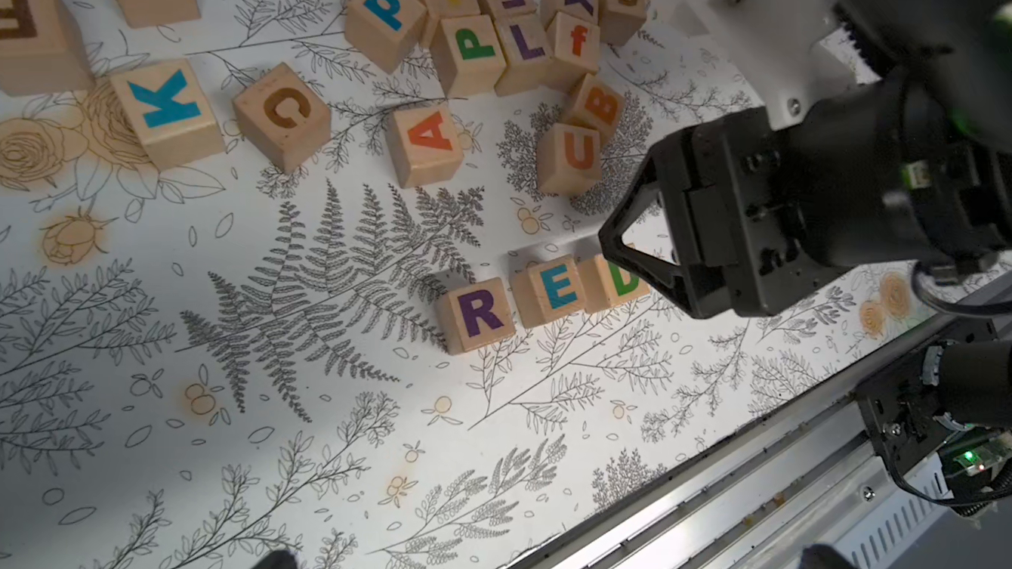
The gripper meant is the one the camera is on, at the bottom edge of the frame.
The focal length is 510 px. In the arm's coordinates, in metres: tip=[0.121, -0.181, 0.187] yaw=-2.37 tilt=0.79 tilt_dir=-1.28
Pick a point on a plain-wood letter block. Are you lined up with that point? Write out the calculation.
Plain-wood letter block: pixel (19, 29)
Going straight down, the gripper lands at: (393, 461)
Gap right in the picture ≈ -0.154 m
Gap up in the picture ≈ 0.161 m
Picture right, in the arm's axes = (cos(yaw), sin(yaw)) = (cos(-2.37), sin(-2.37)) = (-0.717, -0.697)
Picture up, in the arm's axes = (-sin(yaw), cos(yaw)) = (0.697, -0.717)
Move = gap right · picture right + gap up · picture up = -0.154 · (-0.717, -0.697) + 0.161 · (0.697, -0.717) = (0.223, -0.008) m
New position = tip + move = (0.121, -0.181) + (0.223, -0.008) = (0.344, -0.189) m
Length of the move = √(0.223² + (-0.008)²) = 0.223 m
Lined up (within 0.02 m)? 0.223 ≥ 0.02, so no
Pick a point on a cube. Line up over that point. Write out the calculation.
Cube: pixel (160, 96)
Going straight down, the gripper lands at: (393, 461)
Gap right in the picture ≈ -0.107 m
Gap up in the picture ≈ 0.145 m
Picture right, in the arm's axes = (cos(yaw), sin(yaw)) = (cos(-2.37), sin(-2.37)) = (-0.717, -0.697)
Picture up, in the arm's axes = (-sin(yaw), cos(yaw)) = (0.697, -0.717)
Move = gap right · picture right + gap up · picture up = -0.107 · (-0.717, -0.697) + 0.145 · (0.697, -0.717) = (0.178, -0.029) m
New position = tip + move = (0.121, -0.181) + (0.178, -0.029) = (0.299, -0.210) m
Length of the move = √(0.178² + (-0.029)²) = 0.180 m
Lined up before the move (within 0.02 m)? 0.180 ≥ 0.02, so no
